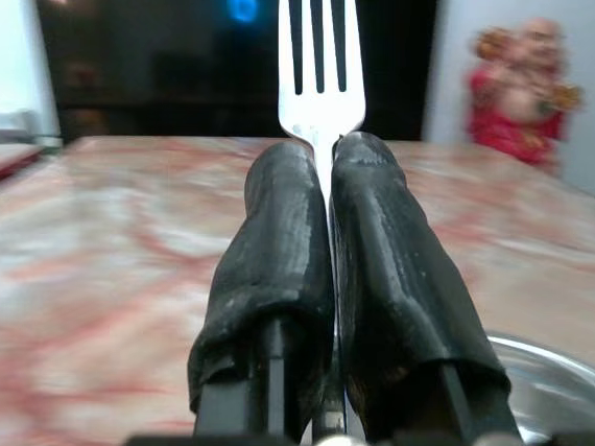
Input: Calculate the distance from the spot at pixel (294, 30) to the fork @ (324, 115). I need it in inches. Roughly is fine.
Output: 1
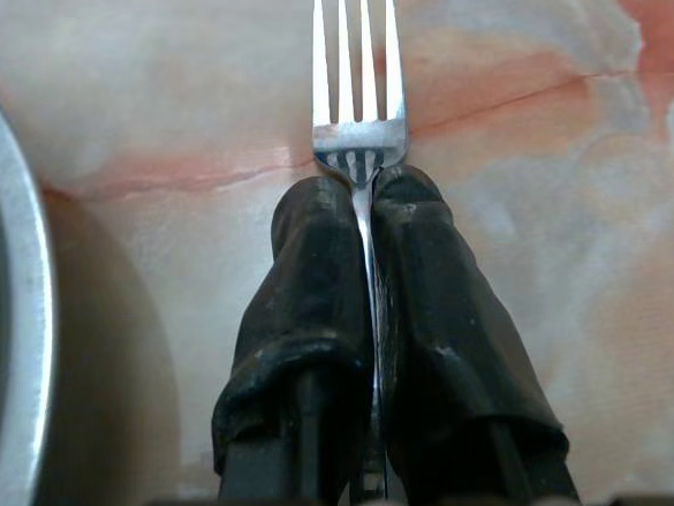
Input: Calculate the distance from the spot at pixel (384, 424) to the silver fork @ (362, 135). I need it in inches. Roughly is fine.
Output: 3
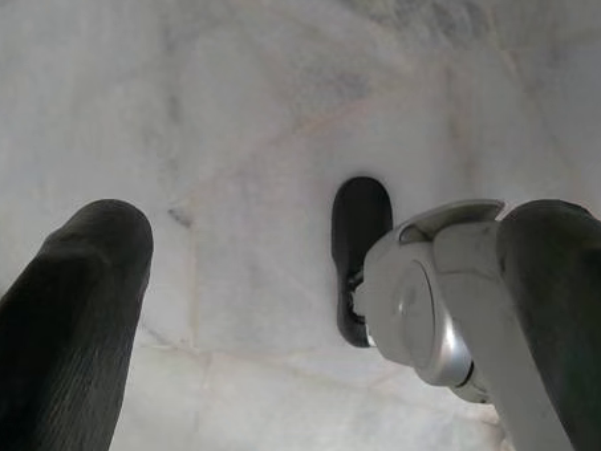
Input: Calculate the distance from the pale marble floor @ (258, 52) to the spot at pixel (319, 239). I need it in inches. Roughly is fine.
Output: 9
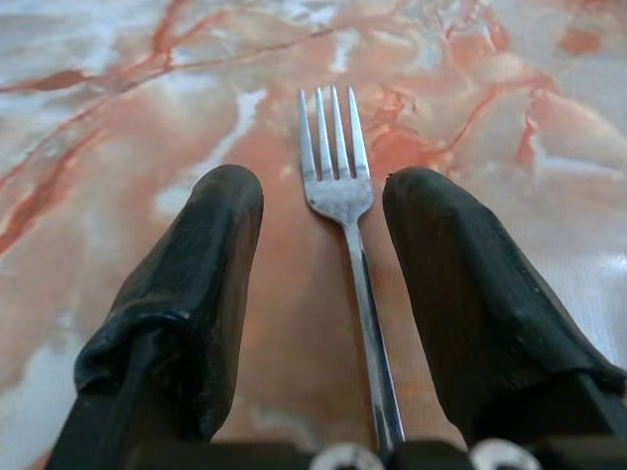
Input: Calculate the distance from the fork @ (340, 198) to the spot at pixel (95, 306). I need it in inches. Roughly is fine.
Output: 3
